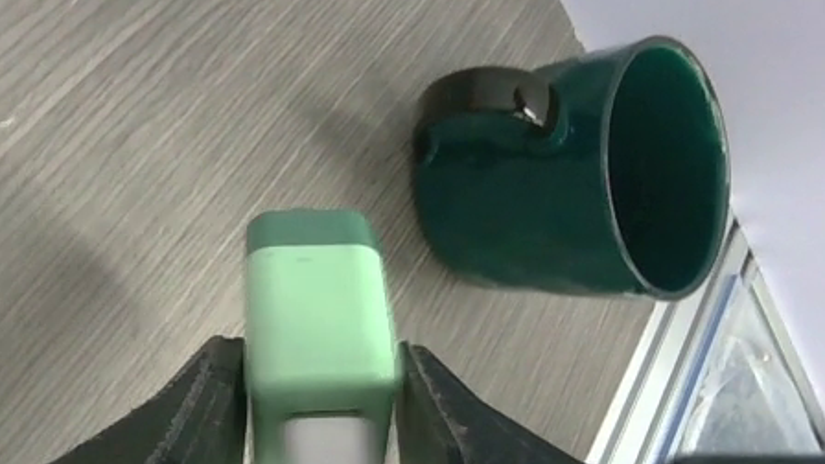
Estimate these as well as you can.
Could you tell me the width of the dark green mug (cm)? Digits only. 8.0
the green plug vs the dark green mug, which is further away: dark green mug
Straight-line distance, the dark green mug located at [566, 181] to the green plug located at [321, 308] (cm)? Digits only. 12.3
